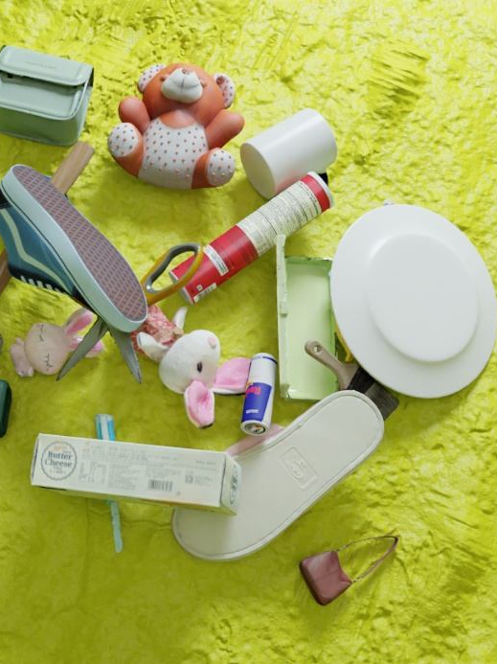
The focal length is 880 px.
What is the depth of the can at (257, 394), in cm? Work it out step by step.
Opposite edges: (264, 352), (254, 435)
Real size across the view ≈ 9.5 cm
Size in pixels = √((264 − 254)² + (435 − 352)²) = 84 px
Depth = focal length × real size / size in pixels = 880 × 9.5 / 84 = 99.5 cm
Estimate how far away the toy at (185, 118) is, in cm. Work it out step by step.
Opposite edges: (111, 130), (242, 130)
Real size across the view ≈ 16.6 cm
Size in pixels = 242 − 111 = 131 px
Depth = focal length × real size / size in pixels = 880 × 16.6 / 131 = 111.5 cm
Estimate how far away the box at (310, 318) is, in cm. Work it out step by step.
Opposite edges: (284, 235), (290, 401)
Real size across the view ≈ 20.0 cm
Size in pixels = √((290 − 284)² + (401 − 235)²) = 166 px
Depth = focal length × real size / size in pixels = 880 × 20.0 / 166 = 106.0 cm
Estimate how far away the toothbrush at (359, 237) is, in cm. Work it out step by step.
Opposite edges: (389, 201), (335, 283)
Real size across the view ≈ 12.4 cm
Size in pixels = √((389 − 335)² + (283 − 201)²) = 98 px
Depth = focal length × real size / size in pixels = 880 × 12.4 / 98 = 111.3 cm
